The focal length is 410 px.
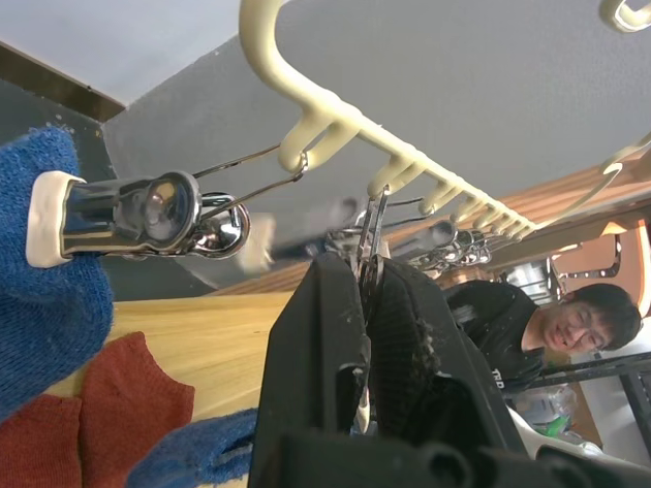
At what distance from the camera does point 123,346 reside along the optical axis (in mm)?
302

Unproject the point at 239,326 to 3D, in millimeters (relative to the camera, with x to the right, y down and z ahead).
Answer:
(-86, 82, 403)

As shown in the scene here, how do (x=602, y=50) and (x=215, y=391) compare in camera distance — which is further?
(x=602, y=50)

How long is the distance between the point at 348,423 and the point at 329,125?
0.192 ft

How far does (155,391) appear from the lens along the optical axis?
299 mm

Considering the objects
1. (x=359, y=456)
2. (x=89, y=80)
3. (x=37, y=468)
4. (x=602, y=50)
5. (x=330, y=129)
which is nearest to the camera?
(x=359, y=456)

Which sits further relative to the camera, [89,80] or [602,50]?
[89,80]

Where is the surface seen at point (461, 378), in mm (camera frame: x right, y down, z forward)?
(21, 20, 61)

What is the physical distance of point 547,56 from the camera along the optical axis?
615 mm

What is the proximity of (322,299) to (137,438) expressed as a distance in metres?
0.270

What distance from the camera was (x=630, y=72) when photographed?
0.545 metres

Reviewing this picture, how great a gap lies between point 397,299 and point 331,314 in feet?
0.050

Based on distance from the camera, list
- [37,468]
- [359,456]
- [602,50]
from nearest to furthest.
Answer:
[359,456] → [37,468] → [602,50]

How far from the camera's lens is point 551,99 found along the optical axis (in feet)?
2.021

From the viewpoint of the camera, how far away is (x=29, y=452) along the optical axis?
21.6 cm

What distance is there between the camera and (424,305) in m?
0.073

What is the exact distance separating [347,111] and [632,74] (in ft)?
2.136

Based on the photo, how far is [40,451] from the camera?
0.221 m

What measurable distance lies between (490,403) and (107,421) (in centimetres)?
28.0

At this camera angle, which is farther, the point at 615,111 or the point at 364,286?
the point at 615,111

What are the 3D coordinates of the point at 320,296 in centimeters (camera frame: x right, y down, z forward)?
(-0.1, 1.0, 7.3)

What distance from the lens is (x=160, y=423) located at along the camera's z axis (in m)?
0.292

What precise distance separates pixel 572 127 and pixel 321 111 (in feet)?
2.136
